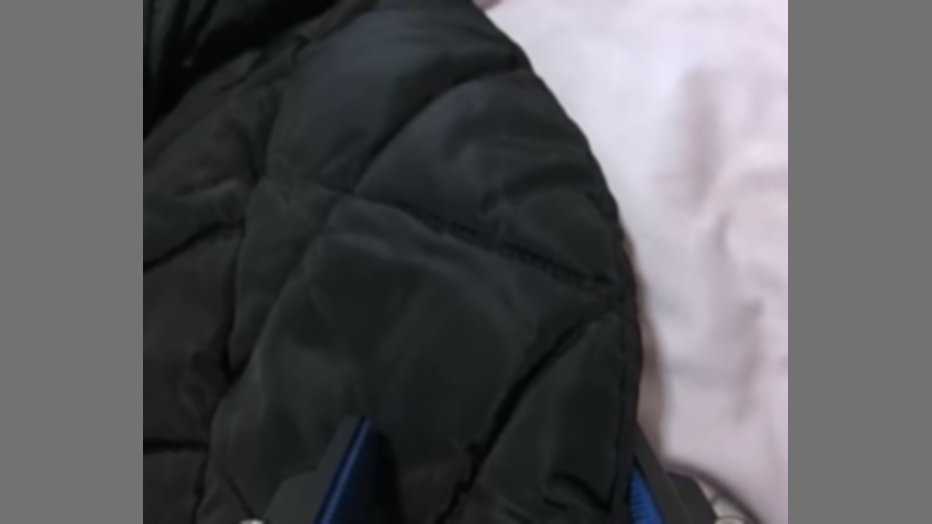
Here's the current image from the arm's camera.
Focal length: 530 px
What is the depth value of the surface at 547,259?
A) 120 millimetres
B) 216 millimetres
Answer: A
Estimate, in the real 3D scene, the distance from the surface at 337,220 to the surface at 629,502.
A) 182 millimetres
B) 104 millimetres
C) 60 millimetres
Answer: B
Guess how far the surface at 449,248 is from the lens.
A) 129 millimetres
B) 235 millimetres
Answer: A
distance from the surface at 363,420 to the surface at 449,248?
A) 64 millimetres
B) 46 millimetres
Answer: B
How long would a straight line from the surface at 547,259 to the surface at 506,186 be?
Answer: 22 millimetres
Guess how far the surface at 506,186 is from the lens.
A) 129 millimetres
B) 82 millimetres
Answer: A
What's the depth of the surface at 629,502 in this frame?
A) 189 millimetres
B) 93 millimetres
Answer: B
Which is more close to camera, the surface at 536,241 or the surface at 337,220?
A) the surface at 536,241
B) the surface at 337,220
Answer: A
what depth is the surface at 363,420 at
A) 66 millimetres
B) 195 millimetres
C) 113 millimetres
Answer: C
